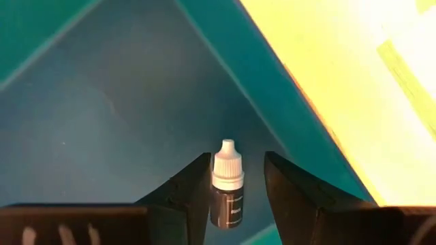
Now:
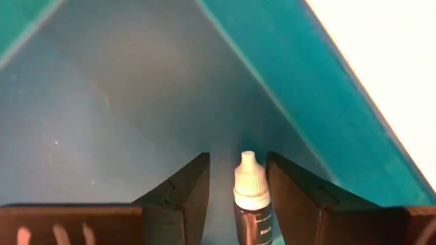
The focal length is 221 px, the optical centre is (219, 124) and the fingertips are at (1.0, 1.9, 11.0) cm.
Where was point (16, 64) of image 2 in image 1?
[30, 74]
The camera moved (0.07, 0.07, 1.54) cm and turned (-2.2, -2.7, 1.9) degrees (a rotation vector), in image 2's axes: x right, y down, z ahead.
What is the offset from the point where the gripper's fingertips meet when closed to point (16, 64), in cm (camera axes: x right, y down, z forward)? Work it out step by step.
Same point in image 1: (30, 74)
Lens distortion: small
With the camera's turn undone = (30, 74) rotated by (2.2, 2.7, -1.9) degrees = (44, 73)
Disparity in x = 44 − 16 = 28 px
Pixels from centre = 44 − 219 = -175 px
Depth = (focal length × move right − pixels from centre × move ahead) / disparity = (221 × 0.07 − (-175) × 1.54) / 28 = (15.47 − (-269.5)) / 28 = 284.97 / 28 = 10.2 cm
Right of the camera = (x − centre x) × depth / focal length = (16 − 219) × 10.2 / 221 = -9.4 cm
Down from the camera = (y − centre y) × depth / focal length = (64 − 124) × 10.2 / 221 = -2.8 cm
From the fingertips = (right, down, depth) − fingertips = (-9.4, -2.8, 10.2) − (1.0, 1.9, 11.0) = (-10.4, -4.7, -0.8) cm
If I closed now, would that point be between the fingertips? no
